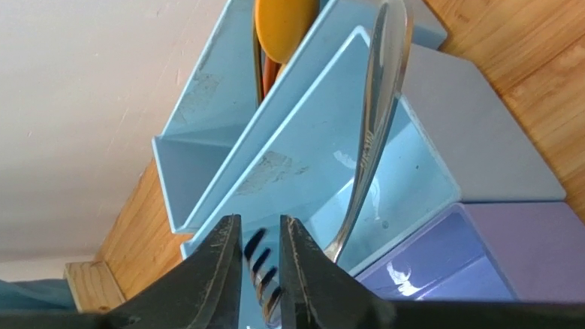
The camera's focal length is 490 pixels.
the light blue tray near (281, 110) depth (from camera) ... 22.4 centimetres
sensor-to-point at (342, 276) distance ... 9.8 centimetres
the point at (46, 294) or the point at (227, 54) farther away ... the point at (46, 294)
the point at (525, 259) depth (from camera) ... 14.1 centimetres
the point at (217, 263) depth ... 10.4 centimetres
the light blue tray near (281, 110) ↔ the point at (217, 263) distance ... 12.9 centimetres
